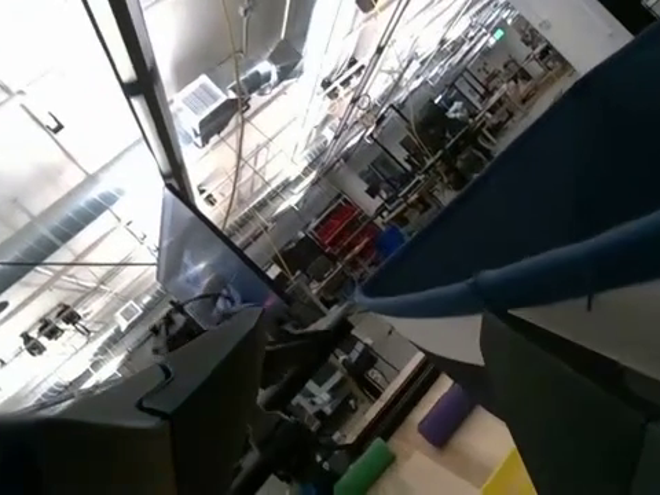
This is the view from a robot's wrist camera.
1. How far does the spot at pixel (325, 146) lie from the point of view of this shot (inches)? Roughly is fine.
The depth is 235 in.
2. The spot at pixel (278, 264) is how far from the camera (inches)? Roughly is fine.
221 in, roughly.
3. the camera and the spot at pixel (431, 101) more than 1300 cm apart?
no
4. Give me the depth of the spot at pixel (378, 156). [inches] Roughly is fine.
The camera is 236 in from the spot at pixel (378, 156).
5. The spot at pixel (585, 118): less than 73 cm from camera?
yes
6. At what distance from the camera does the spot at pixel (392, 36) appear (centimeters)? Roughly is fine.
Its depth is about 581 cm.
